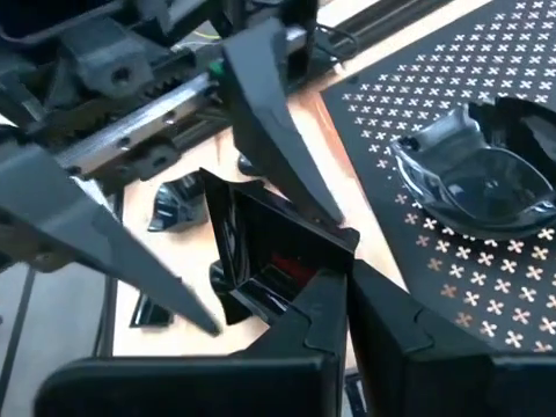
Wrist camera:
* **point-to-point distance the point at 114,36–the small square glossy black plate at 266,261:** 9.4cm
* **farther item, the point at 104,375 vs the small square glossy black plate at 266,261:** the small square glossy black plate at 266,261
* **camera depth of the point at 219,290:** 40.9cm
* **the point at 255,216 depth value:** 12.3cm
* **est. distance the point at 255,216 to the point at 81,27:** 8.8cm
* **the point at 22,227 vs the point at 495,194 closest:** the point at 22,227
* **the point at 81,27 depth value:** 13.4cm
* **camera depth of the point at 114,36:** 13.4cm
